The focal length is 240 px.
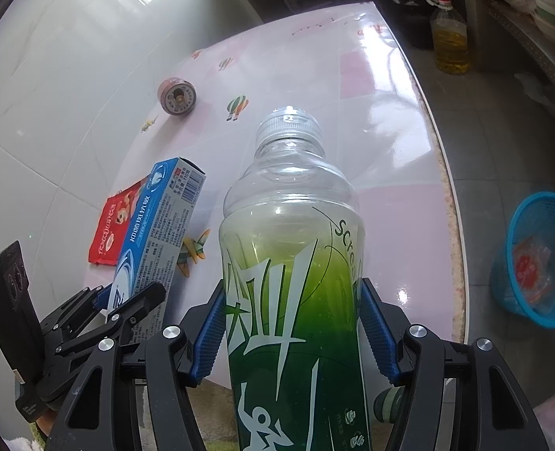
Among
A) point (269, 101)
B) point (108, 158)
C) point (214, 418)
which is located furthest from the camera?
point (108, 158)

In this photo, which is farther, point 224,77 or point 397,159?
point 224,77

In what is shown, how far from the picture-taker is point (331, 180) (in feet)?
0.352

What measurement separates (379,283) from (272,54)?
14.77 inches

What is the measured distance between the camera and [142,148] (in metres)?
0.422

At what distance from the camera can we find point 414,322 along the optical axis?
113 millimetres

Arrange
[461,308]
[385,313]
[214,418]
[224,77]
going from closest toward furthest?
[385,313] → [461,308] → [214,418] → [224,77]

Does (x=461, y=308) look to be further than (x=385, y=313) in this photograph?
Yes

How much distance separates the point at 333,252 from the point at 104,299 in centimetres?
20.6

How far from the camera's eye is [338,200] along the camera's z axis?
4.10 inches

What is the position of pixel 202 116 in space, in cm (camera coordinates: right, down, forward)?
(-11.9, -16.9, 33.3)

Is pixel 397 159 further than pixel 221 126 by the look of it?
No

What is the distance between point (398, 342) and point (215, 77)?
482mm

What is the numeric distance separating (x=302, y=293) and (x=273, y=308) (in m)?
0.013

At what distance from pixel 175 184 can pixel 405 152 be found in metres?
0.182

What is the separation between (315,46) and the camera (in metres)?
0.274

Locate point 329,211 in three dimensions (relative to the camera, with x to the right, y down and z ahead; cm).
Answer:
(2.1, -0.6, 9.8)

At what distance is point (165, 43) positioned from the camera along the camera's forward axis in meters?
0.550

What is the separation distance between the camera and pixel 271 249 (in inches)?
3.66

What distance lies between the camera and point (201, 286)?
7.91 inches

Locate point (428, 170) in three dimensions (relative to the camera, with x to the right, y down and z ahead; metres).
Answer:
(0.105, -0.039, 0.141)

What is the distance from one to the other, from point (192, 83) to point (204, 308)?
1.711 ft

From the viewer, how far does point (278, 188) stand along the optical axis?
0.104 meters
